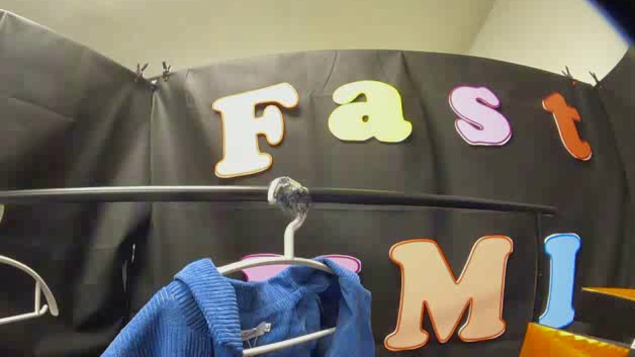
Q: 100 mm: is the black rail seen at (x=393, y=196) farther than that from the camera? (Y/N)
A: Y.
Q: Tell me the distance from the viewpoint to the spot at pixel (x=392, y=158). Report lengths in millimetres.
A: 829
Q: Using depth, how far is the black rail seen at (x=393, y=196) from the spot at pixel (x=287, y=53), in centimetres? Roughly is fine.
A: 88
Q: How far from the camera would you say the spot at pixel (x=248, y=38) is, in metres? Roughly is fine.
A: 1.16
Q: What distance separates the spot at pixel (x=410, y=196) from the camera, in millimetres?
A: 356
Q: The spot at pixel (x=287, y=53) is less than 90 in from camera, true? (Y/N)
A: Y.
